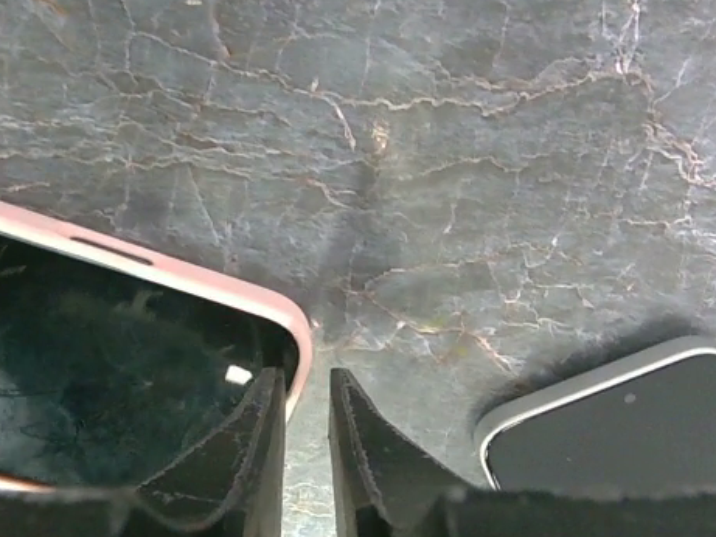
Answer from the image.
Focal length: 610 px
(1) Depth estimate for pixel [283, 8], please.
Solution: Pixel [283, 8] sits about 0.127 m away.
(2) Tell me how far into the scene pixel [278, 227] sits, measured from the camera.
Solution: Roughly 0.146 m.
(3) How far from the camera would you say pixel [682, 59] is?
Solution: About 0.142 m.
